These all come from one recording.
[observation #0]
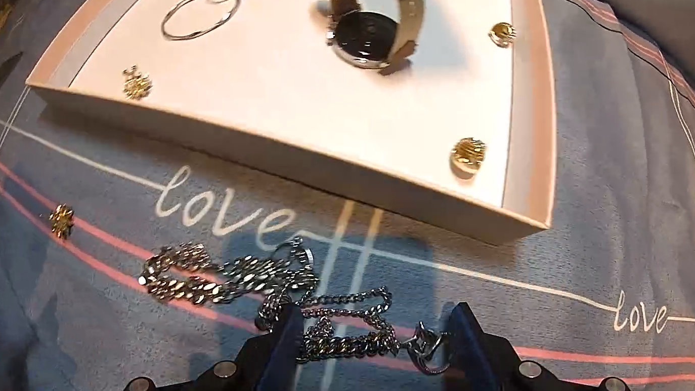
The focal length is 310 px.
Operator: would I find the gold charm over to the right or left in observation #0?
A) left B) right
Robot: B) right
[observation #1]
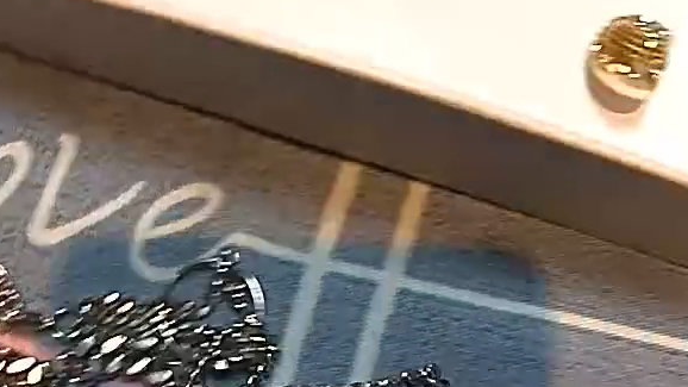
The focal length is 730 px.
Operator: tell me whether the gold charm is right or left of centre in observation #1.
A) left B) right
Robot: B) right
